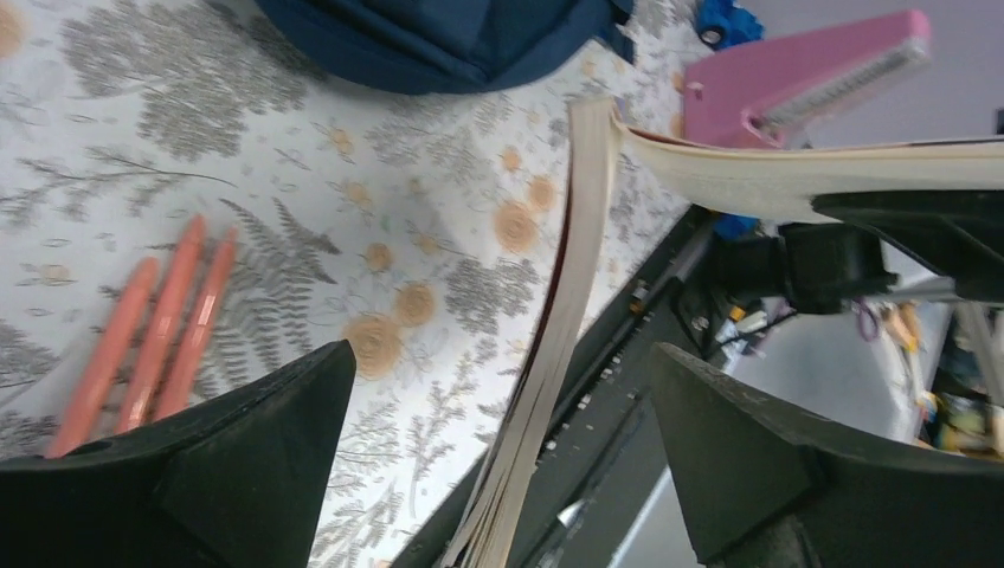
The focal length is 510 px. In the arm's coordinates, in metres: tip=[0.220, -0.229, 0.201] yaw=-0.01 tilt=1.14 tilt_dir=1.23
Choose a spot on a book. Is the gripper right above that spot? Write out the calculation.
Book: pixel (761, 184)
Where the gripper would land: (314, 361)
Offset right in the picture ≈ 0.088 m
Offset up in the picture ≈ 0.061 m
Picture right, in the arm's axes = (cos(yaw), sin(yaw)) = (cos(-0.01), sin(-0.01)) = (1.000, -0.010)
Picture up, in the arm's axes = (-sin(yaw), cos(yaw)) = (0.010, 1.000)
Move = offset right * picture right + offset up * picture up = 0.088 * (1.000, -0.010) + 0.061 * (0.010, 1.000) = (0.089, 0.060) m
New position = tip + move = (0.220, -0.229) + (0.089, 0.060) = (0.309, -0.169) m
Length of the move = sqrt(0.089^2 + 0.060^2) = 0.107 m
Lined up (within 0.02 m)? 0.107 >= 0.02, so no
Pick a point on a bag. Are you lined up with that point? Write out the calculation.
Bag: pixel (406, 46)
Where the gripper would land: (314, 361)
Offset right in the picture ≈ 0.018 m
Offset up in the picture ≈ 0.171 m
Picture right, in the arm's axes = (cos(yaw), sin(yaw)) = (cos(-0.01), sin(-0.01)) = (1.000, -0.010)
Picture up, in the arm's axes = (-sin(yaw), cos(yaw)) = (0.010, 1.000)
Move = offset right * picture right + offset up * picture up = 0.018 * (1.000, -0.010) + 0.171 * (0.010, 1.000) = (0.020, 0.171) m
New position = tip + move = (0.220, -0.229) + (0.020, 0.171) = (0.240, -0.058) m
Length of the move = sqrt(0.020^2 + 0.171^2) = 0.172 m
Lined up (within 0.02 m)? 0.172 >= 0.02, so no
